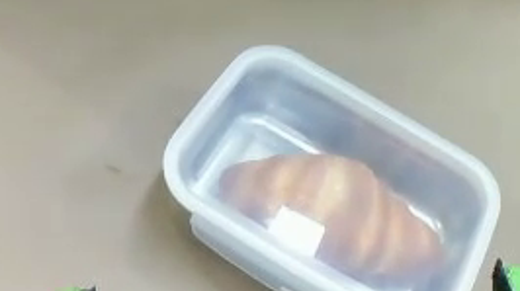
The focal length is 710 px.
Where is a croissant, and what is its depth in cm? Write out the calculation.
Position in the image: (374, 241)
Endpoints: (255, 160), (435, 267)
Size in the image = √((435 − 255)² + (267 − 160)²) = 209 px
Physical size ≈ 13.6 cm
Distance = focal length × physical size ÷ size in the image = 710 × 13.6 ÷ 209 = 46.2 cm
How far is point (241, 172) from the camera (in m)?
0.452
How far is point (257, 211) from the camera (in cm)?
42.5
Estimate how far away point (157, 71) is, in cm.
50.4
